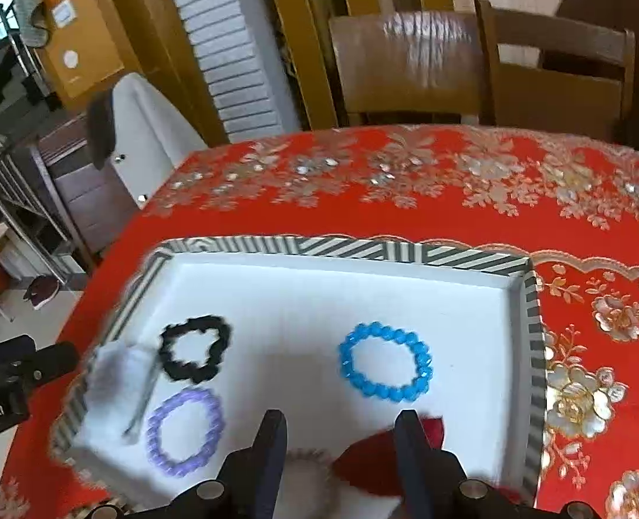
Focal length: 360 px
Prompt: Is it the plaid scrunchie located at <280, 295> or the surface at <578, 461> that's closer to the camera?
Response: I can't see the plaid scrunchie here.

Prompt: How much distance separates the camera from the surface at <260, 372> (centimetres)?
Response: 24.8 centimetres

